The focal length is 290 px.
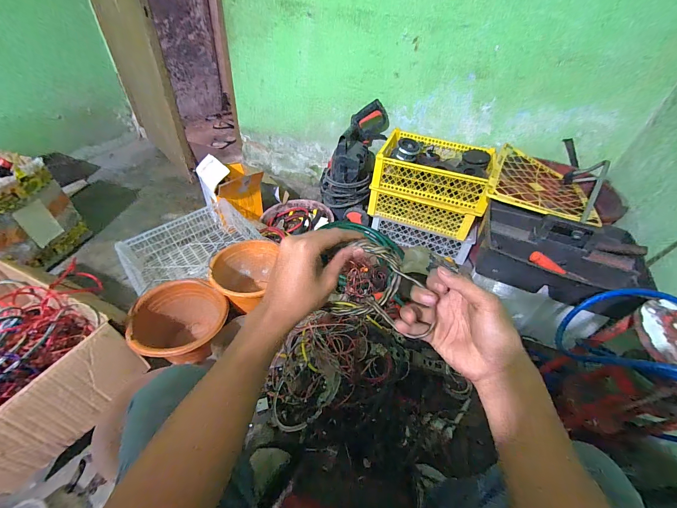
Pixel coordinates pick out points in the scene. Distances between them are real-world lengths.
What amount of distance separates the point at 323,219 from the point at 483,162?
2.215 feet

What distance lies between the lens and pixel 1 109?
1276 mm

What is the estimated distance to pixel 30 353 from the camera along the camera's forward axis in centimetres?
70.8

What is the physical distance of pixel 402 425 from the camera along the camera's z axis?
2.349 feet

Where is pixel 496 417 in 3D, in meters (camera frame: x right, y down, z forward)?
(0.156, 0.161, 0.284)

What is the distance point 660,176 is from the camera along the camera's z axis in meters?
0.811

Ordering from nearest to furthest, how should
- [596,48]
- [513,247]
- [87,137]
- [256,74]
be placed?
[513,247], [596,48], [256,74], [87,137]

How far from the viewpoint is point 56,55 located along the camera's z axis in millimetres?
1386

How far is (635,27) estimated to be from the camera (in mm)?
815

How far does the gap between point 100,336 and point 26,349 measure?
7.36 inches

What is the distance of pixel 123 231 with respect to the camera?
123.2 cm

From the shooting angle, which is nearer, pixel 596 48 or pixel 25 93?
pixel 596 48

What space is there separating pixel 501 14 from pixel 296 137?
930 millimetres

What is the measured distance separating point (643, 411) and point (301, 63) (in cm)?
152.8

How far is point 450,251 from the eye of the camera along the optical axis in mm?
1189

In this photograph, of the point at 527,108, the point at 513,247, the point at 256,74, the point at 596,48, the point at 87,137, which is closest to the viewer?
the point at 513,247

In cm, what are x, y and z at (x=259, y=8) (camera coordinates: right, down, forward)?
(-31.7, -98.4, 115.4)

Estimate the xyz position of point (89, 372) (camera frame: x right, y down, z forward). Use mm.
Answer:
(-582, 277, 674)

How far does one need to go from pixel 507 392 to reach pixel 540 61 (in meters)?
1.134

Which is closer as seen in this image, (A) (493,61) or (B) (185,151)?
(A) (493,61)

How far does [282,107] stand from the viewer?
139.1cm

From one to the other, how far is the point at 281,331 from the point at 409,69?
116.1cm

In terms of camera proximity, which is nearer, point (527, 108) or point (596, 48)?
point (596, 48)
